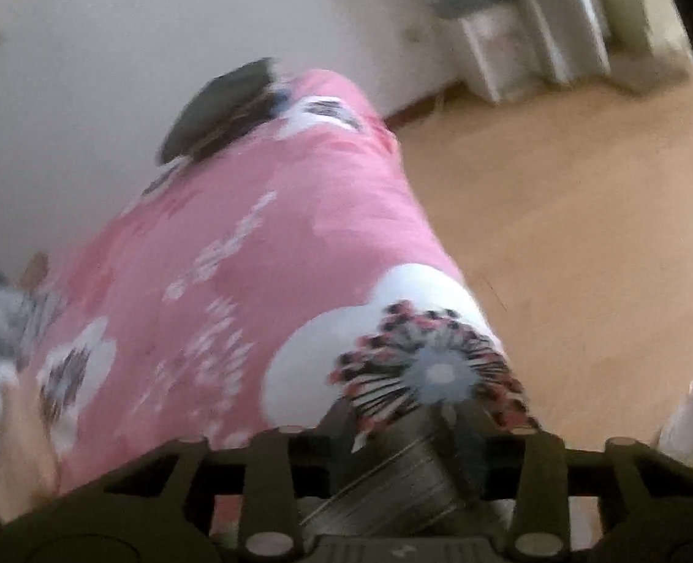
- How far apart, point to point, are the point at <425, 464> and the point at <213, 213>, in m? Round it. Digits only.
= 0.53
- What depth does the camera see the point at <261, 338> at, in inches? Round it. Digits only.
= 14
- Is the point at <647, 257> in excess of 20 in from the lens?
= Yes
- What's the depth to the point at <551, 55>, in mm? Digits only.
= 1357
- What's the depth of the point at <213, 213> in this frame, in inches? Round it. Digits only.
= 25
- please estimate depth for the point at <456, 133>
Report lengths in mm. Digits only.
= 1552
